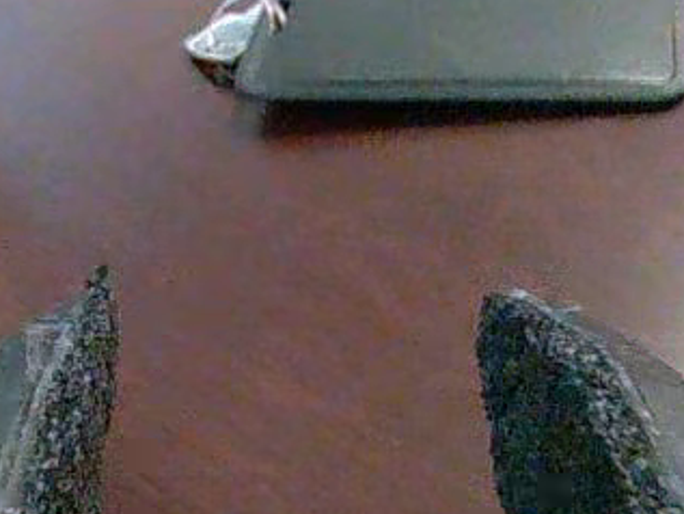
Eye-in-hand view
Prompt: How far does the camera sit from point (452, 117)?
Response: 22.2 centimeters or so.

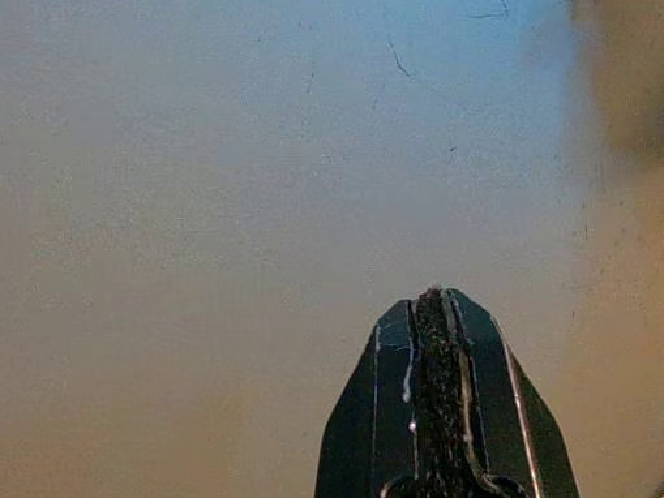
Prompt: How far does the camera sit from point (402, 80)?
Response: 25.2 centimeters or so.

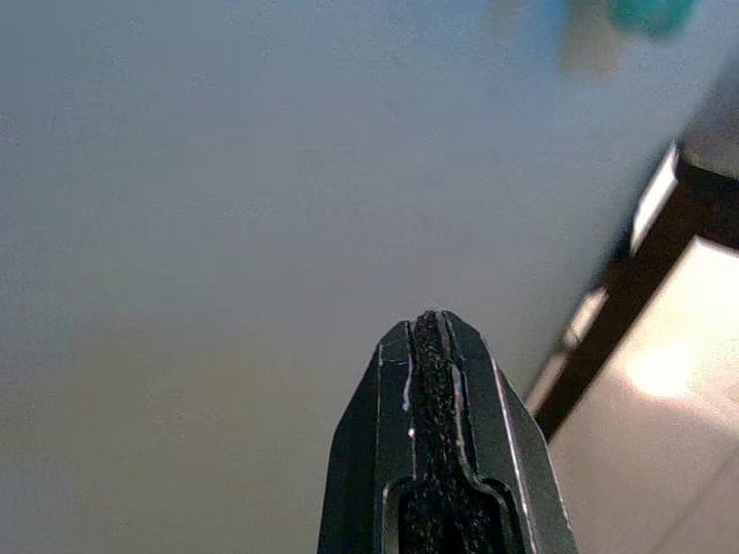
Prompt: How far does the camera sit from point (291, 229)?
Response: 21.2 centimeters or so.

